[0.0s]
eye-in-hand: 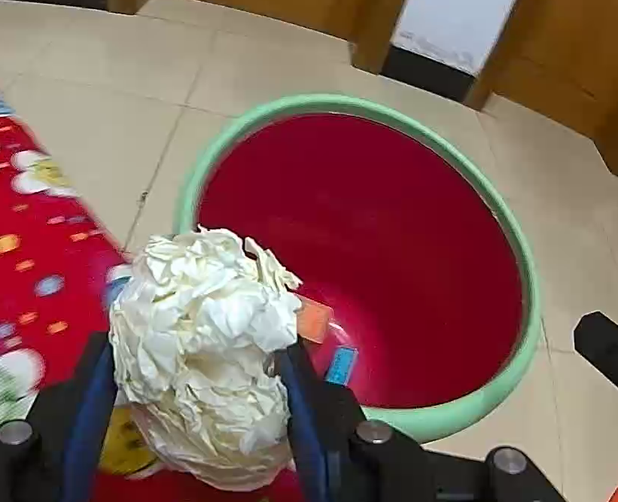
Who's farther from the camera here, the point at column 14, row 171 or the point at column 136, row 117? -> The more distant is the point at column 136, row 117.
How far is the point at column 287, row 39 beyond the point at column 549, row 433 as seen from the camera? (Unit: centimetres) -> Roughly 65.4 centimeters.
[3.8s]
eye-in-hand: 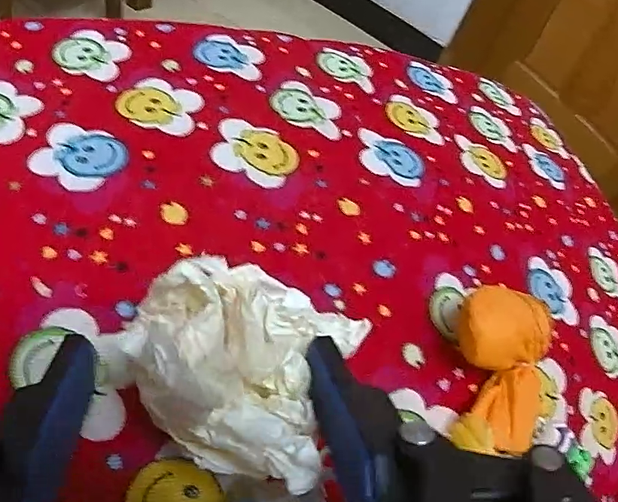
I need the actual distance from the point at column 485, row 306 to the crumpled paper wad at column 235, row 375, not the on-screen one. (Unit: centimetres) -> I'd say 9.6 centimeters.
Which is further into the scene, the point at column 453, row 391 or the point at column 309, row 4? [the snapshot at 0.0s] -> The point at column 309, row 4.
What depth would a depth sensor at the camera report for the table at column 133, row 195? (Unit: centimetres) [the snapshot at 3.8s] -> Its depth is about 15.9 centimeters.
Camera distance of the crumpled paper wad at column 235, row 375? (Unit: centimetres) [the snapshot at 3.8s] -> I'd say 9.8 centimeters.
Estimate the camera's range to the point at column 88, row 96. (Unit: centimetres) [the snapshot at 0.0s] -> About 107.2 centimeters from the camera.
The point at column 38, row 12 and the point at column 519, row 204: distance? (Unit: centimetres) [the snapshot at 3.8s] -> Somewhere around 141.5 centimeters.
